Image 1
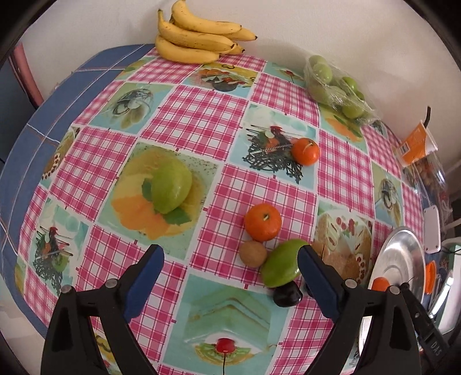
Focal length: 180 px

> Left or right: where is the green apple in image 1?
right
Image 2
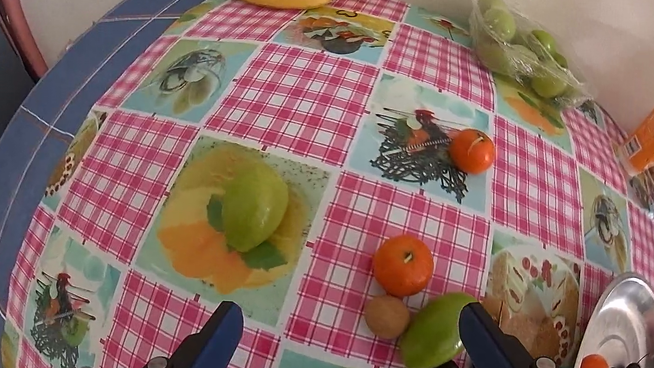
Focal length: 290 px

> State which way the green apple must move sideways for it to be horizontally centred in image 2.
left
